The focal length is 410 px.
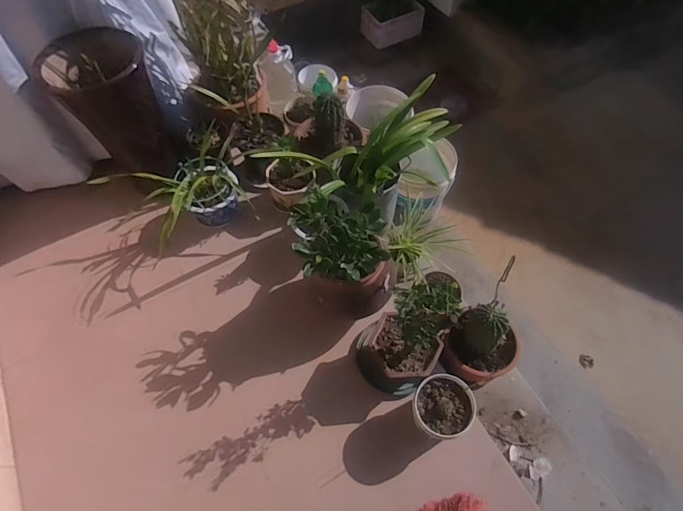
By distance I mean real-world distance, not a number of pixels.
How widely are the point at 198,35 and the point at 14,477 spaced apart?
4.710ft

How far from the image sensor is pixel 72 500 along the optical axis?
1128mm

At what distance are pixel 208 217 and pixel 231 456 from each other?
2.671ft

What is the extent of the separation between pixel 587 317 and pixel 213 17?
1.86 meters

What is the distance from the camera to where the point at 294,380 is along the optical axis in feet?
4.11

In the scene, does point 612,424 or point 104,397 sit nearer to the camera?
point 104,397

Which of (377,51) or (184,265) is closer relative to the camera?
(184,265)

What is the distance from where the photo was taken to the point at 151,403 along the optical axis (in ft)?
4.11

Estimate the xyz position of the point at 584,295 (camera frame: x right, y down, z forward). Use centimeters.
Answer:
(108.2, 18.0, 174.9)

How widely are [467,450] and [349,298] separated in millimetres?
566

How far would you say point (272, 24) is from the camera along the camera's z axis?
7.812 feet

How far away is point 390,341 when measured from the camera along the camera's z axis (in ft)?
3.80

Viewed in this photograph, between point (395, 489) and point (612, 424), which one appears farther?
point (612, 424)

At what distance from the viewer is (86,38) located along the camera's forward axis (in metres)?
1.33

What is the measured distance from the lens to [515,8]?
217.8 cm

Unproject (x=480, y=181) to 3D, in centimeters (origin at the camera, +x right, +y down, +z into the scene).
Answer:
(74.7, -39.5, 214.4)

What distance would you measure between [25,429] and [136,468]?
36.0 cm

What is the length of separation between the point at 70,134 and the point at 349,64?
1.69 metres

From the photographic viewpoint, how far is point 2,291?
4.810ft

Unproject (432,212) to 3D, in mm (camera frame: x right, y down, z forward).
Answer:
(406, -191, 1790)

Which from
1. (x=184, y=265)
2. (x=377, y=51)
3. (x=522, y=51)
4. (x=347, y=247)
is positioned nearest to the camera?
(x=347, y=247)

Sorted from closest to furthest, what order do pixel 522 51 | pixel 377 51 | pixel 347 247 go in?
pixel 347 247
pixel 522 51
pixel 377 51

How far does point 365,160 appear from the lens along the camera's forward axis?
1.44 meters
